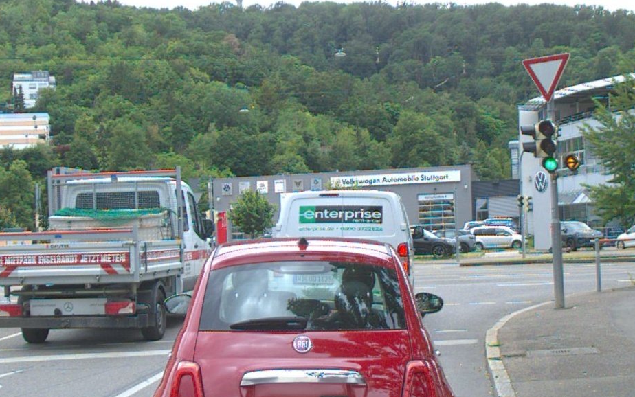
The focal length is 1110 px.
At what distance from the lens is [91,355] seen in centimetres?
1395

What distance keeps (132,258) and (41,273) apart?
120 centimetres

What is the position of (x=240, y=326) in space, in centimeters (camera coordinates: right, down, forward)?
(-37, 59, 529)

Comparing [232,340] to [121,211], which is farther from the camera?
[121,211]

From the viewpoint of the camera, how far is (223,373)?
530 centimetres

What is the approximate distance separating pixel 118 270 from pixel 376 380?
9.24m

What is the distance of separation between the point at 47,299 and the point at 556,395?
26.1 ft

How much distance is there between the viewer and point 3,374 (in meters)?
12.3

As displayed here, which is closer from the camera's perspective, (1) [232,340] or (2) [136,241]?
(1) [232,340]

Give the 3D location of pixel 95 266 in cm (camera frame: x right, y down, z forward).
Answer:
(-282, 83, 1400)

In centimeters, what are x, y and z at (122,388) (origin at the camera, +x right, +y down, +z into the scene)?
(-194, 180, 1094)

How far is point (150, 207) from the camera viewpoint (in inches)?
660

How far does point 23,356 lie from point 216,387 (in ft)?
31.5

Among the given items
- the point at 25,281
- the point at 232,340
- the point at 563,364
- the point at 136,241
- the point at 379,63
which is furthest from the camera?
the point at 379,63

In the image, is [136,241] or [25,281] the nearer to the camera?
[25,281]

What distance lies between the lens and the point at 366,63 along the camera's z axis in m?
35.4

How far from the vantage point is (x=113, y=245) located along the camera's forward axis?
16042mm

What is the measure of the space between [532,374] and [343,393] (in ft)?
19.5

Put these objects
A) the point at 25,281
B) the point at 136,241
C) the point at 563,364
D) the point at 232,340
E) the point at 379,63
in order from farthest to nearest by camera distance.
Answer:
the point at 379,63 > the point at 136,241 > the point at 25,281 > the point at 563,364 > the point at 232,340

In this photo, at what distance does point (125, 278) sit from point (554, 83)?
27.2ft

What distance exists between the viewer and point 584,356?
38.6 ft

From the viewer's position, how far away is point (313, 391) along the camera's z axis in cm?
524

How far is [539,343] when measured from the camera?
42.4ft
